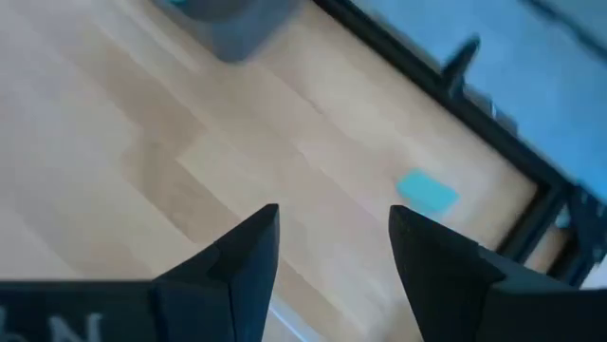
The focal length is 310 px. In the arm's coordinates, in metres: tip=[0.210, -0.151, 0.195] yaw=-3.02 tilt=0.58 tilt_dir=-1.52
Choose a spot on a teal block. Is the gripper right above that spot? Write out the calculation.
Teal block: pixel (426, 191)
Where the gripper would land: (303, 234)
Gap right in the image ≈ 0.134 m
Gap up in the image ≈ 0.046 m
Image right, in the arm's axes = (cos(yaw), sin(yaw)) = (cos(-3.02), sin(-3.02)) = (-0.993, -0.121)
Image up, in the arm's axes = (-sin(yaw), cos(yaw)) = (0.121, -0.993)
Move = gap right × image right + gap up × image up = 0.134 × (-0.993, -0.121) + 0.046 × (0.121, -0.993) = (-0.127, -0.062) m
Target = tip + move = (0.210, -0.151) + (-0.127, -0.062) = (0.083, -0.213) m
Length of the move = √((-0.127)² + (-0.062)²) = 0.141 m
Lined up (within 0.02 m)? 0.141 ≥ 0.02, so no
